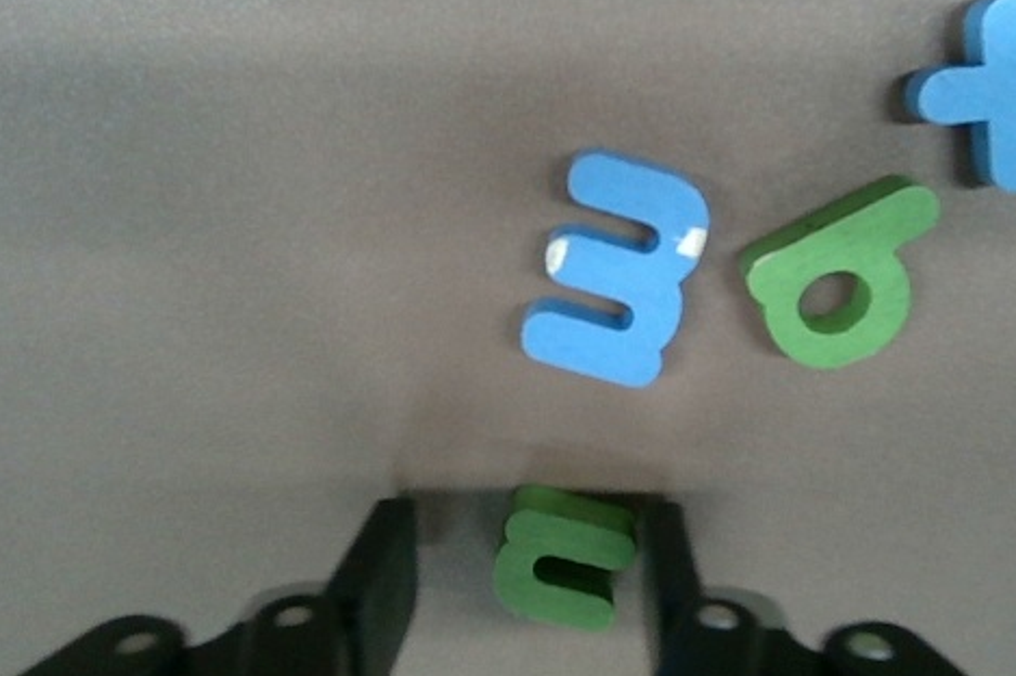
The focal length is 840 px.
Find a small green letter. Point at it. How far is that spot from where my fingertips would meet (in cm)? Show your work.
Where the fingertips would meet: pixel (526, 578), depth ≈ 16.4 cm
Small green letter: pixel (568, 555), depth ≈ 15.1 cm
Ahead = object depth - fingertip depth = 15.1 - 16.4 = -1.3 cm
Right of the fingertips ≈ 0.8 cm
Down from the fingertips ≈ -0.9 cm
Straight-line distance = √(ahead² + right² + down²) = √((-1.3)² + 0.8² + (-0.9)²) = 1.8 cm
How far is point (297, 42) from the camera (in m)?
0.134
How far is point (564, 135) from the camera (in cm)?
13.7
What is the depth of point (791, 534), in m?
0.157
